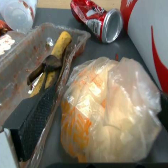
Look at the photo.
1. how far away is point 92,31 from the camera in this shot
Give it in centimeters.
22.1 centimeters
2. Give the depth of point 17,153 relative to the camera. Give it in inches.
3.0 inches
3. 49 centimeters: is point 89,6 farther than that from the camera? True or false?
false
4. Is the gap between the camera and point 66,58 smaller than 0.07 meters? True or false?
false
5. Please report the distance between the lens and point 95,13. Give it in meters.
0.251 meters
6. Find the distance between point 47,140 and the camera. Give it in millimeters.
121 millimeters
